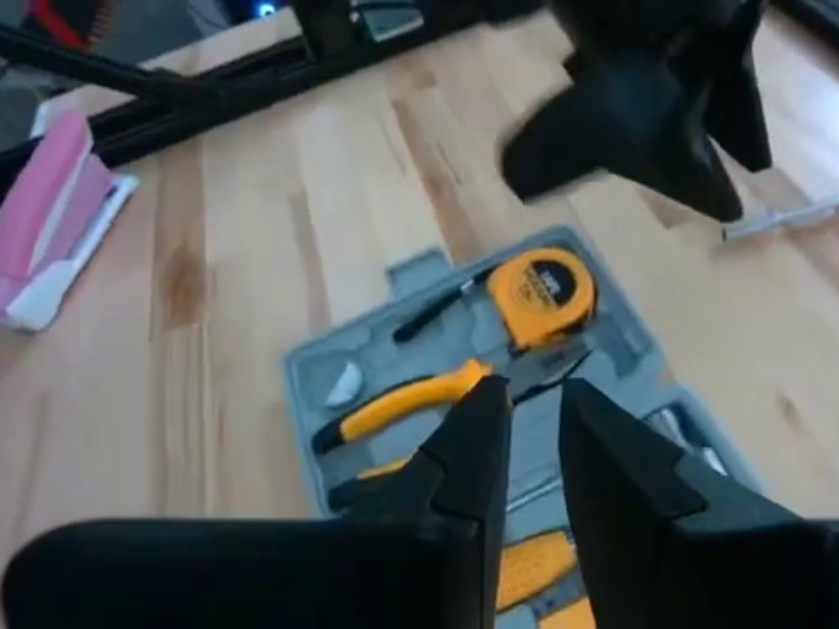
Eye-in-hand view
Looking at the tape measure @ [540, 285], how wide is it?
Options: 6cm | 4cm | 3cm
Answer: 6cm
How far does the tool case @ [464, 334] lie from the point of view of this shot?
Options: 35cm | 19cm | 66cm | 10cm
Answer: 35cm
